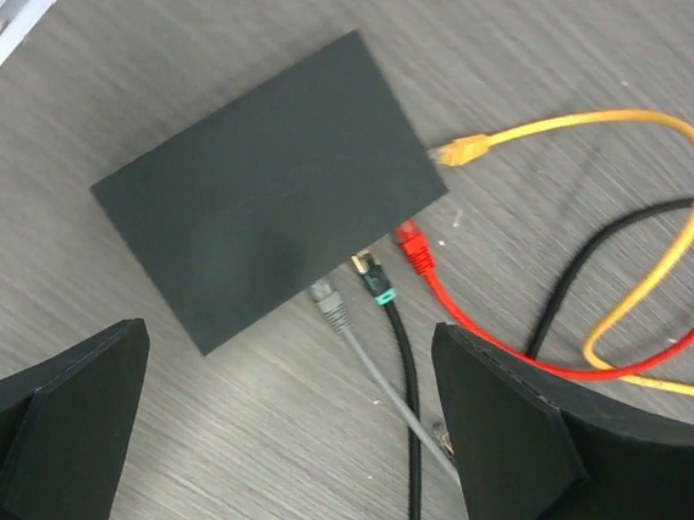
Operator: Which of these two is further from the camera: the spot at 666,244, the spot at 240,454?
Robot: the spot at 666,244
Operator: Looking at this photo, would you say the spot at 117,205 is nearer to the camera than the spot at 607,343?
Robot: yes
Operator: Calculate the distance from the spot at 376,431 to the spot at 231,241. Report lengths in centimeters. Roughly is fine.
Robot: 14 centimetres
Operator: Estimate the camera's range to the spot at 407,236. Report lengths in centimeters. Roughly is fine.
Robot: 30 centimetres
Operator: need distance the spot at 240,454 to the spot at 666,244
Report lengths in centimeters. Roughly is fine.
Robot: 31 centimetres
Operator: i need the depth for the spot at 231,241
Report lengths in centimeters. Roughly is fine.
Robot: 26 centimetres
